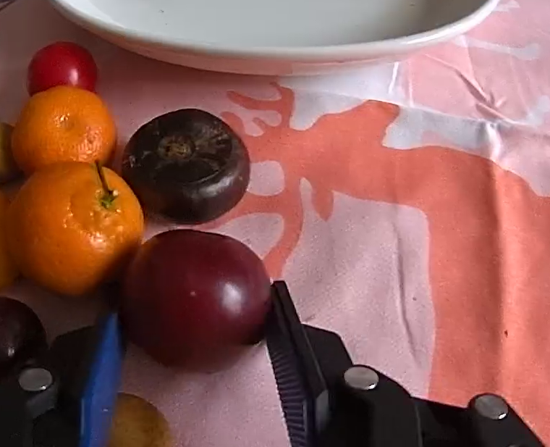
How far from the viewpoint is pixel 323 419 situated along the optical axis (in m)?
0.077

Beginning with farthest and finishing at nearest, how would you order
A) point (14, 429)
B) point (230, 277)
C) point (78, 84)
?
point (78, 84) → point (230, 277) → point (14, 429)

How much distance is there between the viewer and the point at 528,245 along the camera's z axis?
0.142 metres

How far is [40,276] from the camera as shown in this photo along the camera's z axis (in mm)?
110

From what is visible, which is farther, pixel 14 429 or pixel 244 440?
pixel 244 440

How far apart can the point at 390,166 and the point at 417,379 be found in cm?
7.5

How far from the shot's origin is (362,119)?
0.167m

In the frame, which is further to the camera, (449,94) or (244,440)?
(449,94)

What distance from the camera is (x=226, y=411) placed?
0.386ft

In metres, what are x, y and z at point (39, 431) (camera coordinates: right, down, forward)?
(-0.041, 0.039, 0.067)

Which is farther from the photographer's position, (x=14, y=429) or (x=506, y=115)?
(x=506, y=115)

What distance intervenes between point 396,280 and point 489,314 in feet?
0.113

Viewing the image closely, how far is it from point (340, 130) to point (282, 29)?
6.0 centimetres

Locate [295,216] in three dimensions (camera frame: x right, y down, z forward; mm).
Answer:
(7, -2, 148)

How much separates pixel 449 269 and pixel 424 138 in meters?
0.054

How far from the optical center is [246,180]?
14.1cm

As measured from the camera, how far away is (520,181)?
155 millimetres

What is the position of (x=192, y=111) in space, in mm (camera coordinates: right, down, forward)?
(-27, -37, 143)

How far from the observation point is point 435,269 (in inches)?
5.48

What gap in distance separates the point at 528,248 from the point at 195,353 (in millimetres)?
118

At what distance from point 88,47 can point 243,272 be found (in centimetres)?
14.7

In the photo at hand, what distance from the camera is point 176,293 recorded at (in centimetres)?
10.2

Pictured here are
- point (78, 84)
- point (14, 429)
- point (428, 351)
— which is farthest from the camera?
point (78, 84)
